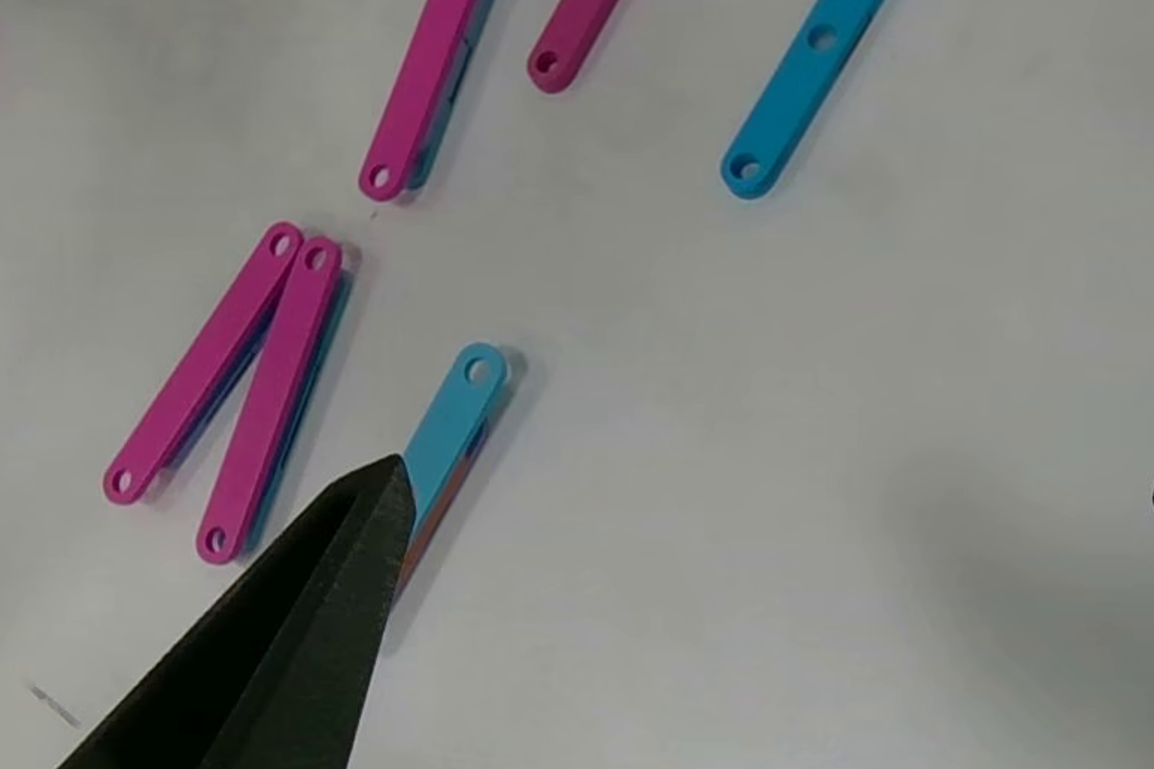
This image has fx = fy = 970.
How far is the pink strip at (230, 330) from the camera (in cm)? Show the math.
True size ≈ 12.9 cm
Edges: (114, 503), (298, 230)
Size in the image = √((298 − 114)² + (503 − 230)²) = 329 px
Distance = focal length × true size / size in the image = 970 × 12.9 / 329 = 38.0 cm
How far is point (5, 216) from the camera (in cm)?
45.0
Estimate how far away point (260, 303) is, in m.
0.372
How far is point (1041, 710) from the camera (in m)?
0.266
